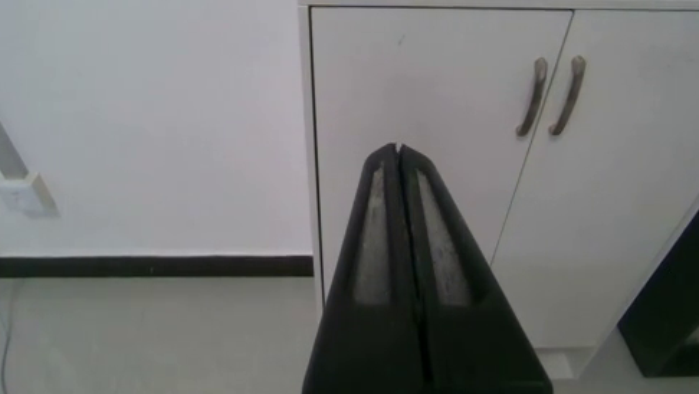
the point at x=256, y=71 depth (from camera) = 723 millimeters
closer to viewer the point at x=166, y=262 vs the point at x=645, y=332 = the point at x=645, y=332
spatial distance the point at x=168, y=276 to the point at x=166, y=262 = 45 millimeters
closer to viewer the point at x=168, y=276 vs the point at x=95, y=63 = the point at x=95, y=63
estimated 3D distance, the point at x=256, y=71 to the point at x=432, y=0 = 397 millimeters
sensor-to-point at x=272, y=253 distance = 1022 millimeters
